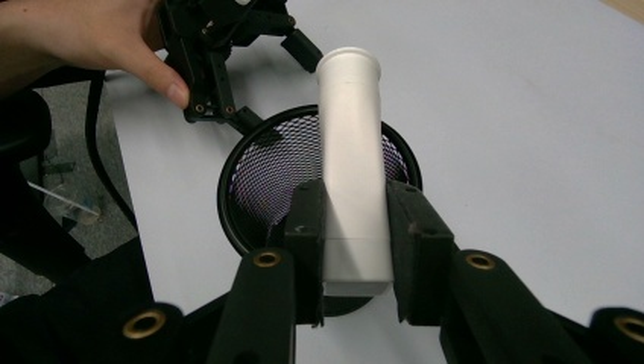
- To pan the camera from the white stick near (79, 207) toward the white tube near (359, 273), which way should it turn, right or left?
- Right
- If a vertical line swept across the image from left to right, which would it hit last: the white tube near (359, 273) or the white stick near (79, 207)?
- The white tube
